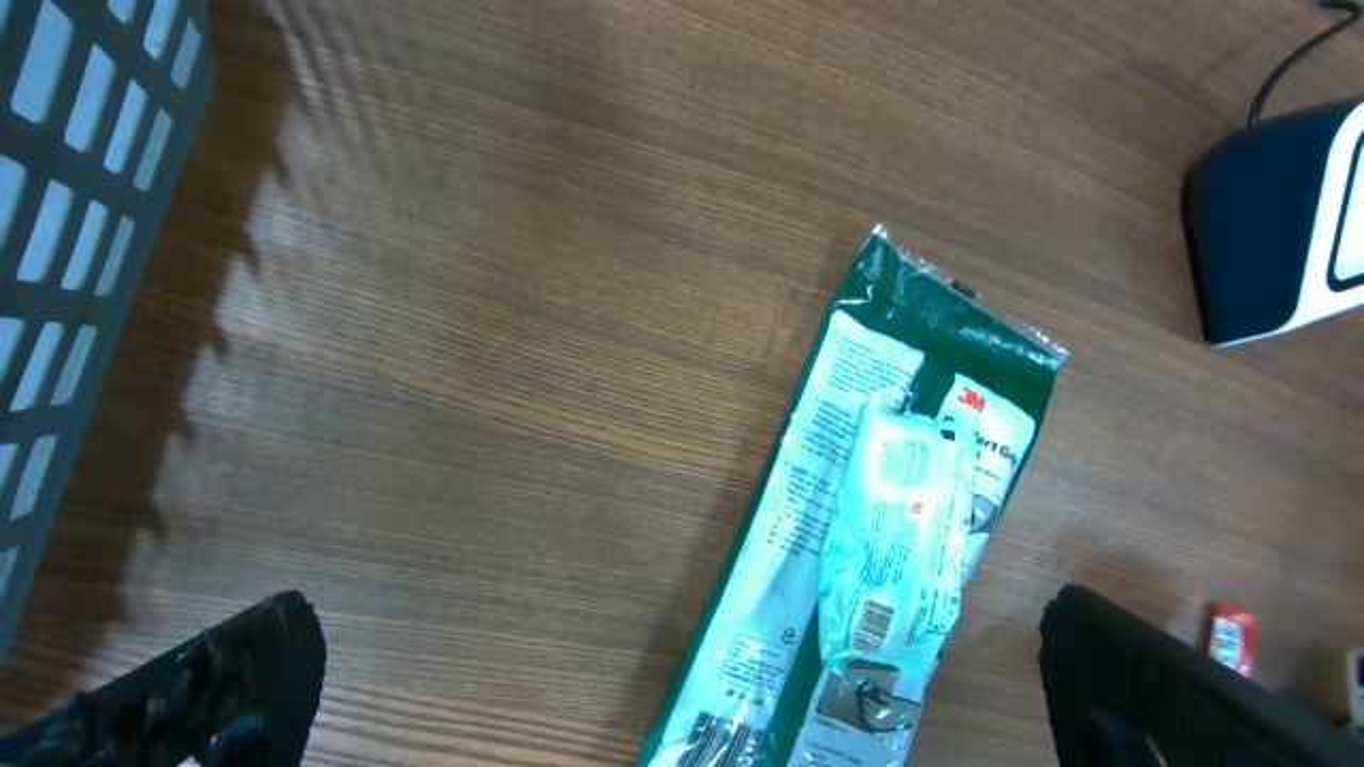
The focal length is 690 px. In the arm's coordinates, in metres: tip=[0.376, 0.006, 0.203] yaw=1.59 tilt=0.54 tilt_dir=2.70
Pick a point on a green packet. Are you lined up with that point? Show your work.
Green packet: at (759, 706)
Spot straight below the gripper: (555, 470)
Offset right in the image ≈ 0.092 m
Offset up in the image ≈ -0.107 m
Image right, in the arm's axes = (cos(yaw), sin(yaw)) = (cos(1.59), sin(1.59)) = (-0.019, 1.000)
Image up, in the arm's axes = (-sin(yaw), cos(yaw)) = (-1.000, -0.019)
Move = offset right · image right + offset up · image up = 0.092 · (-0.019, 1.000) + (-0.107) · (-1.000, -0.019) = (0.105, 0.094) m
Goal = tip + move = (0.376, 0.006) + (0.105, 0.094) = (0.481, 0.100) m
Length of the move = √(0.105² + 0.094²) = 0.141 m
Lined up (within 0.02 m)? 0.141 ≥ 0.02, so no
